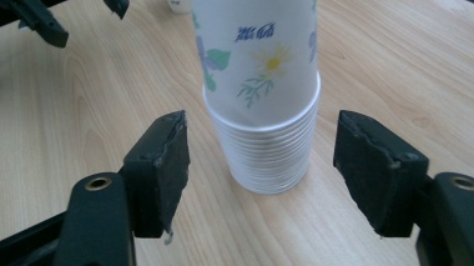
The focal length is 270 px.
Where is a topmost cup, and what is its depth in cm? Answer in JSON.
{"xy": [252, 0], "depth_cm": 9.8}
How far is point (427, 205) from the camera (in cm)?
6.7
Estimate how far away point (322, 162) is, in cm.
23.8
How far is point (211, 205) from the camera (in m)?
0.229
